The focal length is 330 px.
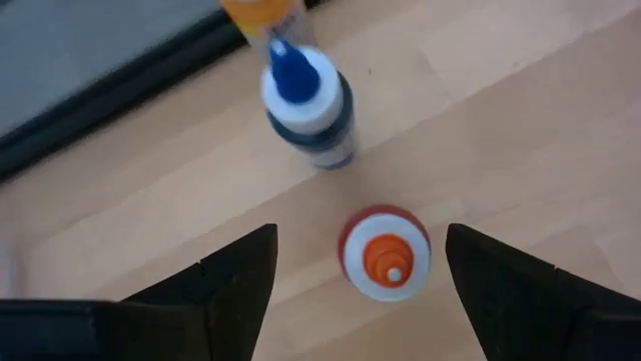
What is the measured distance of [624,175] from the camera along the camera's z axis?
0.614 feet

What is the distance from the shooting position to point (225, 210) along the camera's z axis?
0.216 meters

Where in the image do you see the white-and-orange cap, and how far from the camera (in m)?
(386, 254), 0.099 m

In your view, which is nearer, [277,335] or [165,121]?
[277,335]

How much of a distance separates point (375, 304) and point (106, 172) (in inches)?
8.11

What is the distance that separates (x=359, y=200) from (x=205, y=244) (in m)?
0.105

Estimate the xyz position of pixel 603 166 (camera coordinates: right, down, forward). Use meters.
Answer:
(0.165, -0.010, 0.189)

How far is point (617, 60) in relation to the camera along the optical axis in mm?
195

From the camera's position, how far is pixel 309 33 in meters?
0.188

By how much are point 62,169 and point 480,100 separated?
0.294 meters

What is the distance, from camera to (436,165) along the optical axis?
20.1 cm

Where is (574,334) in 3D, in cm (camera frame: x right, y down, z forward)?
(4.7, 2.8, 6.0)

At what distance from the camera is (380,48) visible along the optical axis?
21.4cm

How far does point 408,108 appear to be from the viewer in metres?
0.208

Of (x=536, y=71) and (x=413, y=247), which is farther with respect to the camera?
(x=536, y=71)

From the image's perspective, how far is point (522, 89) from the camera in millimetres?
200

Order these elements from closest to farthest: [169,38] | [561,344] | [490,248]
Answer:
[561,344]
[490,248]
[169,38]

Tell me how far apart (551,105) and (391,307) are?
157 mm
